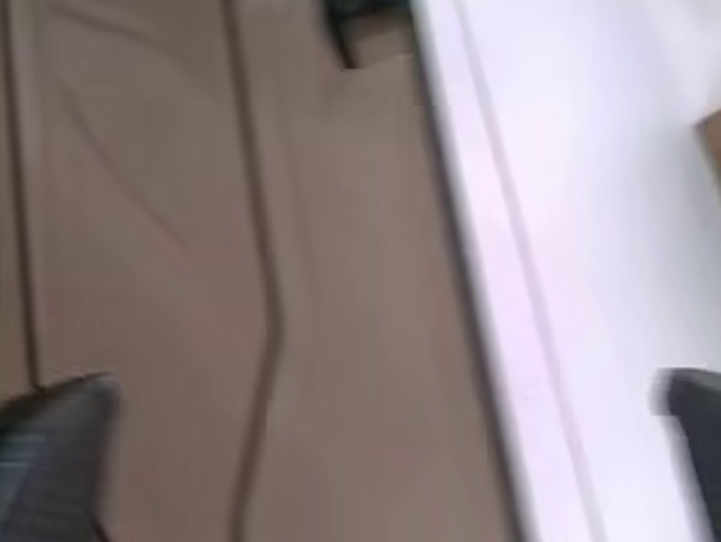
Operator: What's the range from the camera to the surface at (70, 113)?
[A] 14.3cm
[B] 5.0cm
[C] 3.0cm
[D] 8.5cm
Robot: [A]
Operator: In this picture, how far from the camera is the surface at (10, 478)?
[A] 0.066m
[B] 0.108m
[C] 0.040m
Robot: [A]
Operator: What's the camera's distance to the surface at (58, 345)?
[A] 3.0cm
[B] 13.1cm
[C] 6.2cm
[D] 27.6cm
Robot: [B]
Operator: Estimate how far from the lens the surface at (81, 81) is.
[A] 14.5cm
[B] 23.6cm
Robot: [A]
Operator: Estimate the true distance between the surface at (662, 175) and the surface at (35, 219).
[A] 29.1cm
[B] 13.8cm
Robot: [A]
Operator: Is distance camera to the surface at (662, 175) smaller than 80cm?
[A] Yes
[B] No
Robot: [A]
